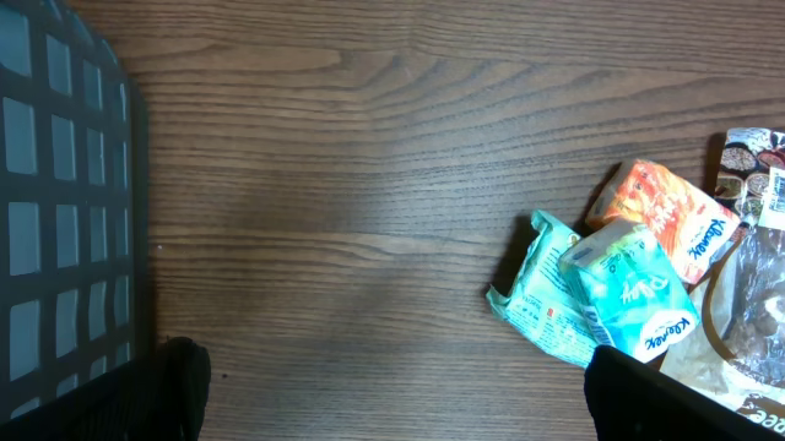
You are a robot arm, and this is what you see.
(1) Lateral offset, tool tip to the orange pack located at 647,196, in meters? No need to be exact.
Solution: 0.16 meters right, more or less.
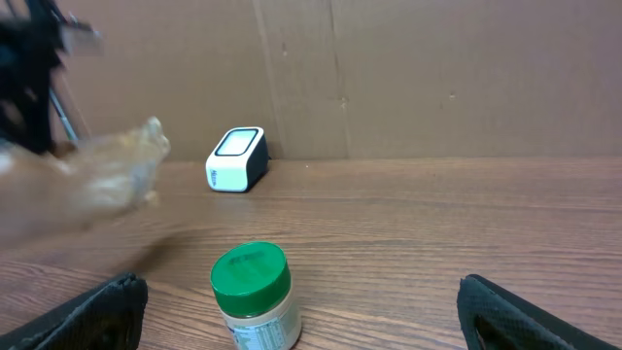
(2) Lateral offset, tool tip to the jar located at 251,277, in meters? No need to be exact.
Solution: 0.05 meters left, more or less.
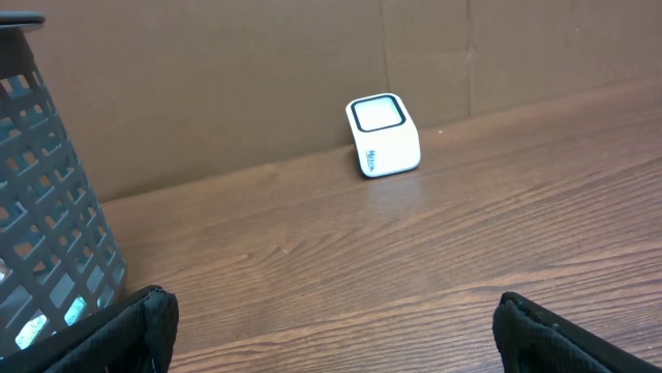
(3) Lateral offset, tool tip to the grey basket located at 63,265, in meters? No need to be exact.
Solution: 0.21 meters left, more or less.
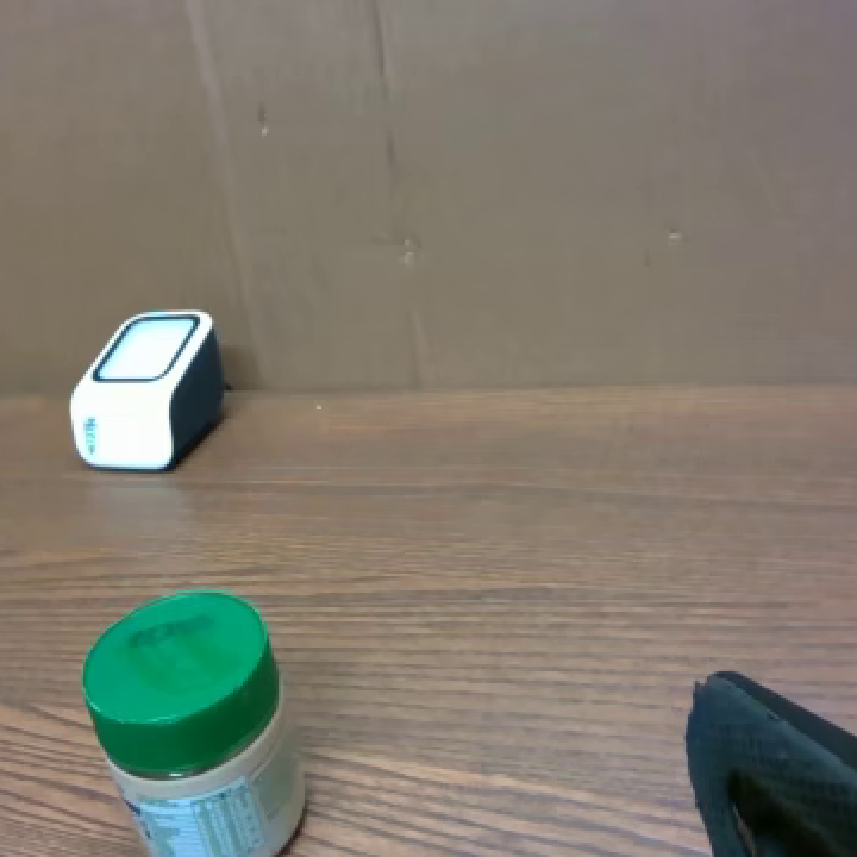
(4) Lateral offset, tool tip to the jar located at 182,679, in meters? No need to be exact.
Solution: 0.05 meters left, more or less.
